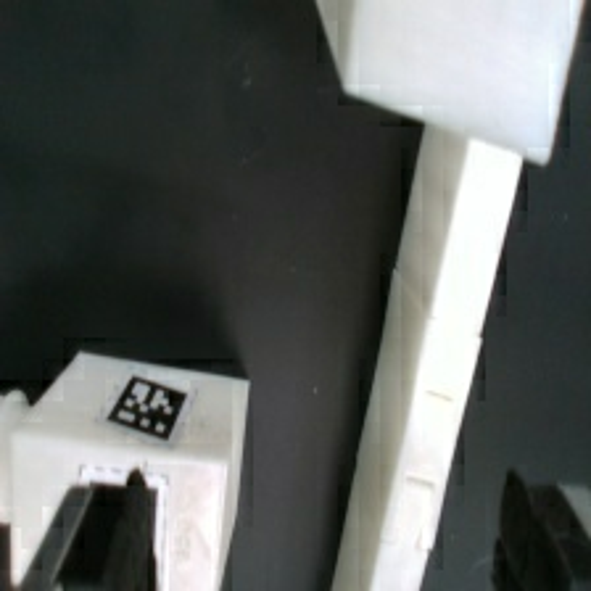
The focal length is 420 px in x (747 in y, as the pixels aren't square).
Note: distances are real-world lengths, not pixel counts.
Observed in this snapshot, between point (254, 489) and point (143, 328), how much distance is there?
0.061 meters

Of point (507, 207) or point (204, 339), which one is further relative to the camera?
point (204, 339)

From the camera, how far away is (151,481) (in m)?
0.133

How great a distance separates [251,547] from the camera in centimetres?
18.6

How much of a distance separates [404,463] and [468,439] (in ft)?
0.194

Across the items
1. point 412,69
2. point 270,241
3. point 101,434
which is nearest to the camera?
point 412,69

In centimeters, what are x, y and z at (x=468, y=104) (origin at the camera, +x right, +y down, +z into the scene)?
(2.6, -1.6, 6.4)

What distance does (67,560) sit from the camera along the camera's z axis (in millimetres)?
67

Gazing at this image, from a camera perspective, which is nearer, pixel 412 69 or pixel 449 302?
pixel 412 69

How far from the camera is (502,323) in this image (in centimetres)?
18.5

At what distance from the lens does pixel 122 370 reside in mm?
154

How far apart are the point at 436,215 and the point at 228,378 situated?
3.41 inches

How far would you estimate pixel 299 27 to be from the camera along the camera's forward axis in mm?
146

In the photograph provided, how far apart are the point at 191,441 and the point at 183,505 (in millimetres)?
12

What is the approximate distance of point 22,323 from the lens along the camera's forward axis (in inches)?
5.90

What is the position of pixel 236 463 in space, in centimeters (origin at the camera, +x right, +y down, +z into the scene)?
(-2.4, 3.7, 16.0)

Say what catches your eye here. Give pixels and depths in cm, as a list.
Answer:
- long narrow white bar [436,344]: 14.5 cm
- tagged leg [133,423]: 13.7 cm
- white block [449,67]: 6.2 cm

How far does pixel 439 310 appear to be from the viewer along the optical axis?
0.143 metres
